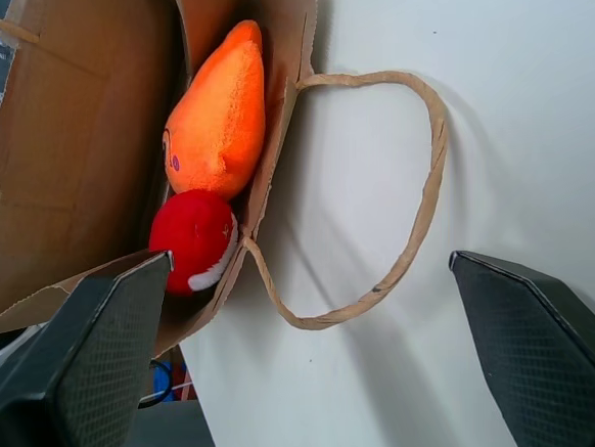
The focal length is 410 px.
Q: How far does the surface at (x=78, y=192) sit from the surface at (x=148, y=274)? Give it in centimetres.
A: approx 16.2 cm
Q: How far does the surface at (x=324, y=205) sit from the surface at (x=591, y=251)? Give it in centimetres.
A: approx 9.3 cm
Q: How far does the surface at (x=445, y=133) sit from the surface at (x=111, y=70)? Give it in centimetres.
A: approx 18.4 cm
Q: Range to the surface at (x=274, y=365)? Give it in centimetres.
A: Somewhere near 18.0 cm.
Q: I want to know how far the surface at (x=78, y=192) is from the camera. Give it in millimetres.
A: I'd say 218 mm.
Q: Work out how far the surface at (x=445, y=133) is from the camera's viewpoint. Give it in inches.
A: Close to 4.3 in.
